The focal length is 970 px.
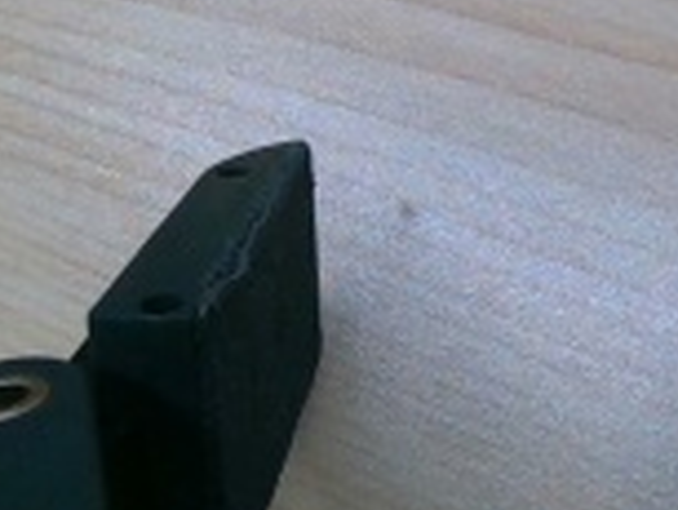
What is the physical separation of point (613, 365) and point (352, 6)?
0.059 metres

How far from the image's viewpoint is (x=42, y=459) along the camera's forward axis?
2.42 inches

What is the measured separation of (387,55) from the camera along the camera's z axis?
12.5cm

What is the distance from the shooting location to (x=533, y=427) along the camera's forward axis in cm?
10.1

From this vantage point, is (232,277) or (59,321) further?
(59,321)

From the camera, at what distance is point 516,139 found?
0.116 meters

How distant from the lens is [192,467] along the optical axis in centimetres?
7.0

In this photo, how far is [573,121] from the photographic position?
116 millimetres

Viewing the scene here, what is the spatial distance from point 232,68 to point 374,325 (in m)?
0.041

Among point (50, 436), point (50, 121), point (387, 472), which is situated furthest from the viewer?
point (50, 121)

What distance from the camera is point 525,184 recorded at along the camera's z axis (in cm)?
11.4

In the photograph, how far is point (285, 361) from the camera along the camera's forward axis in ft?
0.279

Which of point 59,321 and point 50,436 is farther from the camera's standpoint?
point 59,321

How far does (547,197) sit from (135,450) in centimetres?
6.0

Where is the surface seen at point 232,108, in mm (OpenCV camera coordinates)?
(-13, -19, 124)

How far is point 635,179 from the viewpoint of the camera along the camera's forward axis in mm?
112

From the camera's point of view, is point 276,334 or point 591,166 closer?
point 276,334

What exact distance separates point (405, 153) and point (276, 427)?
0.152ft

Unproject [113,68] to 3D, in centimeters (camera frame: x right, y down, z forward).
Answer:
(-2.9, -2.4, 12.9)

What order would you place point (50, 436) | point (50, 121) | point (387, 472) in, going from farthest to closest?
point (50, 121)
point (387, 472)
point (50, 436)

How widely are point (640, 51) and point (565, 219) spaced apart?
27mm

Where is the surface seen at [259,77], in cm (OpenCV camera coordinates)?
(-1.0, -2.3, 12.6)

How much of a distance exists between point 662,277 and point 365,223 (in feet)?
0.115
